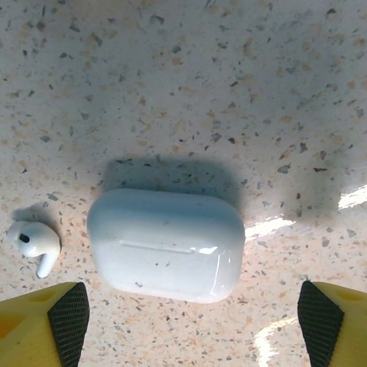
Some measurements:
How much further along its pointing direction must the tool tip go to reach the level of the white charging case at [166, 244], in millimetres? 17
